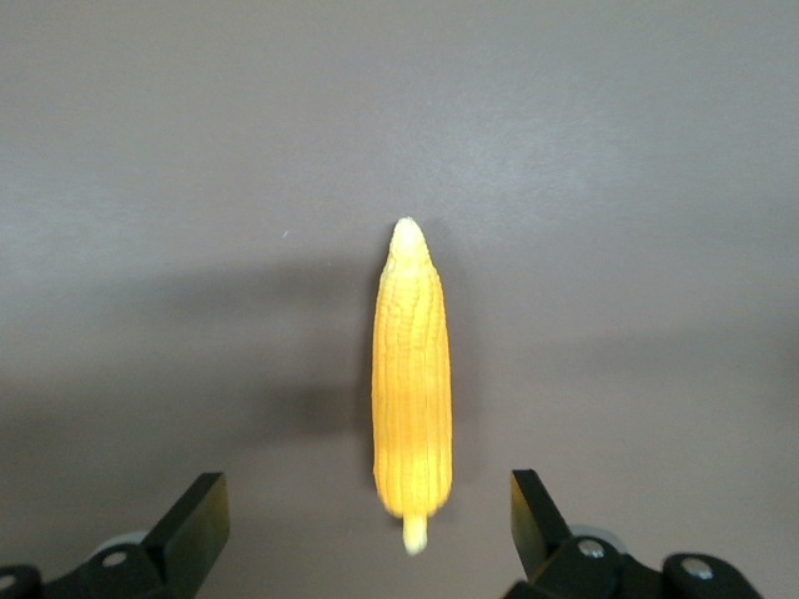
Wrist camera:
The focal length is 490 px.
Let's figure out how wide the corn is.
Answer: 4.5 cm
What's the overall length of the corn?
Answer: 20.7 cm
